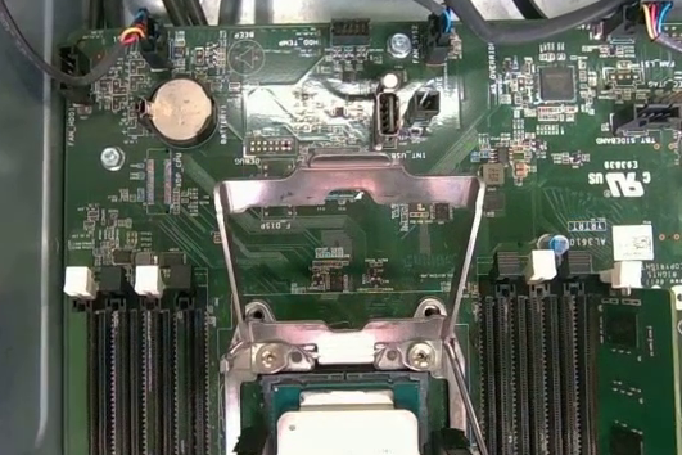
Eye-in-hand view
Operator: Suppose a fan blew on the chip @ (558, 88) from the side that faces away from the centre of the picture. Which way would it get pushed, left or right?
Robot: left
Operator: Would it be wrong to say the part of the green motherboard @ (592, 134) is in the left half of the picture?
Robot: yes
